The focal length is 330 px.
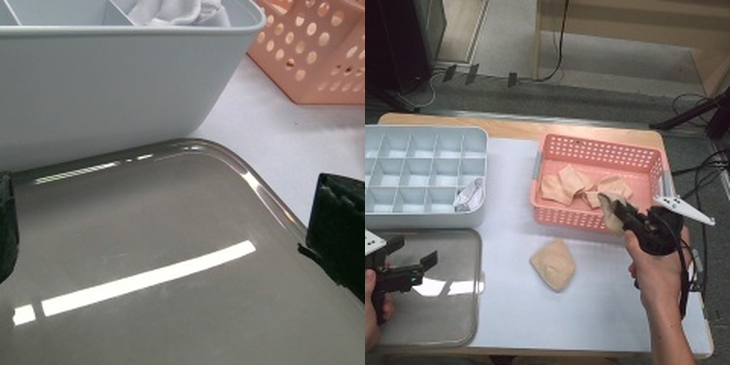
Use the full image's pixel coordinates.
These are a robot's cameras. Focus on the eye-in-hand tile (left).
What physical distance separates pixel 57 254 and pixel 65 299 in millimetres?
19

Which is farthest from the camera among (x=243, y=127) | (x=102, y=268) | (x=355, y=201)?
(x=243, y=127)

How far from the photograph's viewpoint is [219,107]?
0.261 m

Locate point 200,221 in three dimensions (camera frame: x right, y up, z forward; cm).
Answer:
(0.8, -2.0, 17.5)

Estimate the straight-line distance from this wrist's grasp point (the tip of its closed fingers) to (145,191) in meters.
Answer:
0.062

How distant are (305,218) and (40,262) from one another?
154 millimetres

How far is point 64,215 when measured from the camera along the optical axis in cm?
14.6

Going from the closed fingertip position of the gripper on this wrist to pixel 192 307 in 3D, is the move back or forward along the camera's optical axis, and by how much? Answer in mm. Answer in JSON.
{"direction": "forward", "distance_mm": 28}

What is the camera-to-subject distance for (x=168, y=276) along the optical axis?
5.80 inches

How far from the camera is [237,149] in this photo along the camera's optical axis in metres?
0.233

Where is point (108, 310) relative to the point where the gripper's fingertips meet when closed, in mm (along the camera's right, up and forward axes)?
(-20, -43, 13)

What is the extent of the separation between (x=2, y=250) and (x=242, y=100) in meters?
0.237

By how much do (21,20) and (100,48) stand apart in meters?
0.082

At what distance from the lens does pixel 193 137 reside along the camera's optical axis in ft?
0.714

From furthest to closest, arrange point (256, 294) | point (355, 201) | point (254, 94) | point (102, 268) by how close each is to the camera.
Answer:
point (254, 94) > point (256, 294) > point (102, 268) > point (355, 201)

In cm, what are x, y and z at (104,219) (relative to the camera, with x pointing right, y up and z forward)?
(-3.7, -1.8, 15.3)

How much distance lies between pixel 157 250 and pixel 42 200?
0.193ft

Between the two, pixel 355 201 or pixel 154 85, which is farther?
pixel 154 85

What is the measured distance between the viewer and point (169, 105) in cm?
17.4

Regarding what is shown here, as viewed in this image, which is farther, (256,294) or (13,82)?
(256,294)

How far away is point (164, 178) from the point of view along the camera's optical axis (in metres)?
0.186

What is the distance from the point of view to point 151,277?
14.3 centimetres

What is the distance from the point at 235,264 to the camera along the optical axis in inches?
6.52

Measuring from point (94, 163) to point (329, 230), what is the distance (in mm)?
117

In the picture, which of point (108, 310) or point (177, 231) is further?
point (177, 231)

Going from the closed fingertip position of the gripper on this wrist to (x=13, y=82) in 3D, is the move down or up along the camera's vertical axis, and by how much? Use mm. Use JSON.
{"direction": "up", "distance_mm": 42}

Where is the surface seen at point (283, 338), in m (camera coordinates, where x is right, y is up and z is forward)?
(0.042, -0.067, 0.150)
